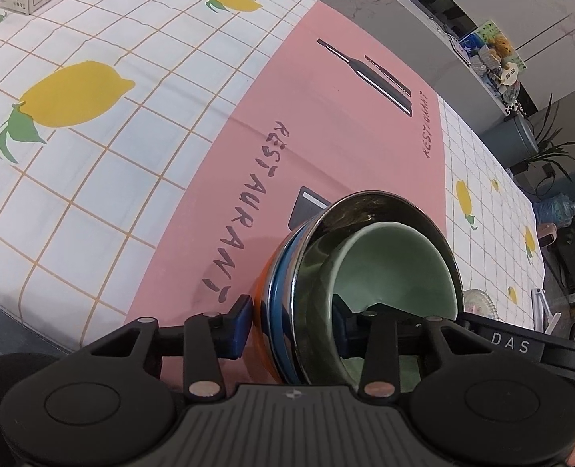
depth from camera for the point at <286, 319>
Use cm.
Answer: Around 11.6 centimetres
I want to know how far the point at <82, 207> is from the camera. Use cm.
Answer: Around 16.6 centimetres
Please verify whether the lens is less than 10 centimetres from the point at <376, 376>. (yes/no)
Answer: Yes
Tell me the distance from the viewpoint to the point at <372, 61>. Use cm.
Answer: Around 40.0 centimetres
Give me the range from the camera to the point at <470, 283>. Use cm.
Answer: Around 35.2 centimetres
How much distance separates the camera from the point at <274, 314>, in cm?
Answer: Around 12.1 centimetres
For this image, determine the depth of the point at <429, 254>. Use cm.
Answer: Around 16.1 centimetres
